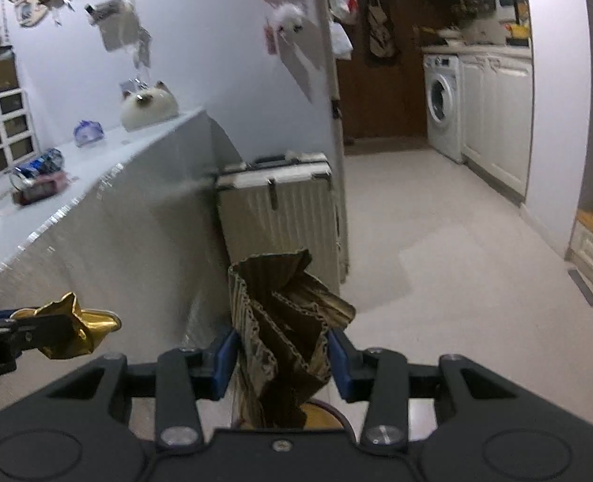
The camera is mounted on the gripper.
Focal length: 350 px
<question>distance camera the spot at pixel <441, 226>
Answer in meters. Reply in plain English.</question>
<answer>Estimated at 1.696 m.</answer>
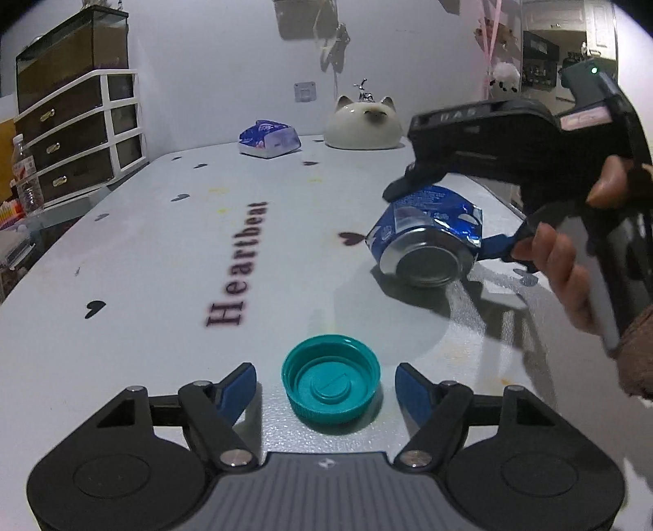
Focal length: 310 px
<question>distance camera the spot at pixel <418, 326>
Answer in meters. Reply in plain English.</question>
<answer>Estimated at 0.198 m.</answer>
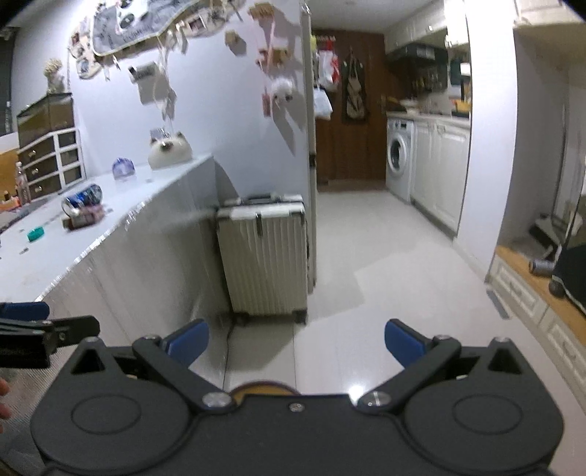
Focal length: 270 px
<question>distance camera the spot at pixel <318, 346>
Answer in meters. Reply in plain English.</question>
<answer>Estimated at 1.109 m.</answer>
